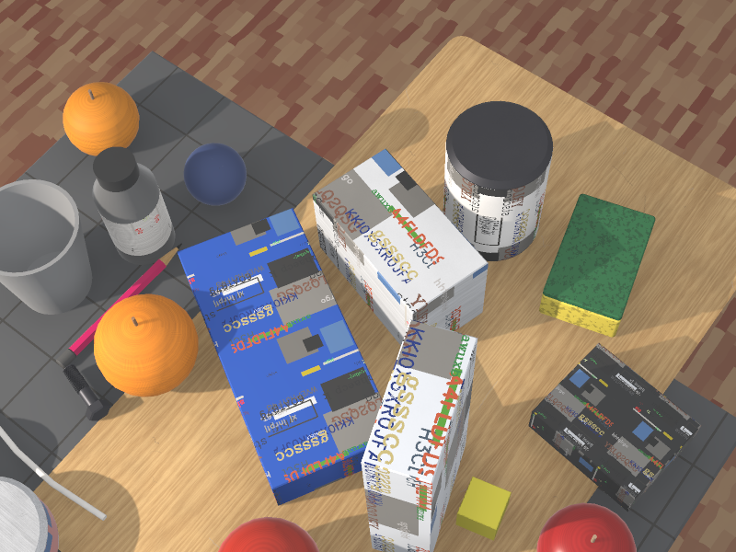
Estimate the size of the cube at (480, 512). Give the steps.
Actual size ≈ 3.3 cm
Opposite edges: (473, 531), (492, 485)
Size in the image = √((492 - 473)² + (531 - 485)²) = 50 px
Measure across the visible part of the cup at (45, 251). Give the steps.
Actual size ≈ 10.2 cm
Opposite edges: (45, 314), (46, 181)
Size in the image = √((46 - 45)² + (314 - 181)²) = 133 px
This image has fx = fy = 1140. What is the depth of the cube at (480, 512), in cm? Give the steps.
Distance from the camera = focal length × actual size / size in the image = 1140 × 3.3 / 50 = 75.2 cm
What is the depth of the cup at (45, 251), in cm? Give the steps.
Distance from the camera = focal length × actual size / size in the image = 1140 × 10.2 / 133 = 87.4 cm
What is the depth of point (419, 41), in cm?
195.7
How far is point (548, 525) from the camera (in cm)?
73.0
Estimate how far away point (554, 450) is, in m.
0.798
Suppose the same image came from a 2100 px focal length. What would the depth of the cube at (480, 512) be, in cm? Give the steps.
Distance from the camera = focal length × actual size / size in the image = 2100 × 3.3 / 50 = 138.6 cm
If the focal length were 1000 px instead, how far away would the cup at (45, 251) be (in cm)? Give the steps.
Distance from the camera = focal length × actual size / size in the image = 1000 × 10.2 / 133 = 76.7 cm
